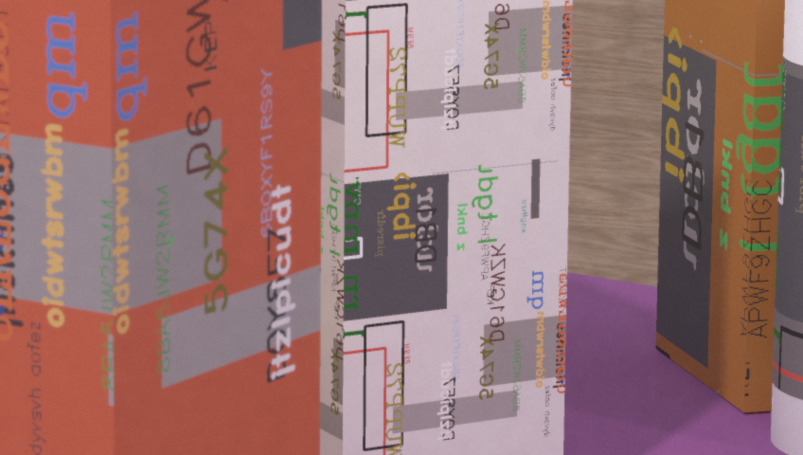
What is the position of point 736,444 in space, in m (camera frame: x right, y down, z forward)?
(0.083, 0.054, 0.908)

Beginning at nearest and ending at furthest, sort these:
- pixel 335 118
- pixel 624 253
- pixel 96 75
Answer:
pixel 96 75 < pixel 335 118 < pixel 624 253

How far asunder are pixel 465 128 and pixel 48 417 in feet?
1.061

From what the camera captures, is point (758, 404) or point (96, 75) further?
point (758, 404)

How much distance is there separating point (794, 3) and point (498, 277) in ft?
0.355

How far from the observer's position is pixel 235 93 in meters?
0.514

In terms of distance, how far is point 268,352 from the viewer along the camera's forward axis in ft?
1.738

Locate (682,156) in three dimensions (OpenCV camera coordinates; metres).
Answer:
(0.074, -0.019, 0.968)

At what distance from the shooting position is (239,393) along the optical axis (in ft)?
1.721

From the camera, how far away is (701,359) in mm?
962

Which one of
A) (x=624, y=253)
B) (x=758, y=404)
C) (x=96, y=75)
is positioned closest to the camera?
(x=96, y=75)

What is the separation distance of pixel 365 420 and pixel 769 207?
151 millimetres

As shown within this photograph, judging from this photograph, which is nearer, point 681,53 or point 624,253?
point 681,53

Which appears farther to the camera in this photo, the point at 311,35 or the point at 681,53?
the point at 681,53

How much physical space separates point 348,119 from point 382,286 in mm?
40

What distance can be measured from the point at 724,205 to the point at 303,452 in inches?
16.20

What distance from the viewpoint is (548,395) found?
0.844m

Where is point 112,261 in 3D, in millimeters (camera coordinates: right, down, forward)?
(-39, 5, 494)

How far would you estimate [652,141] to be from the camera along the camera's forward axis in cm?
327.6

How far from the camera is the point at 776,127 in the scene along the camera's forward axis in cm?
91.9

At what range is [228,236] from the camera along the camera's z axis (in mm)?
517

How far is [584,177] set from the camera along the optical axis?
10.856ft

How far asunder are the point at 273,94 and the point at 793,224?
38.3 cm
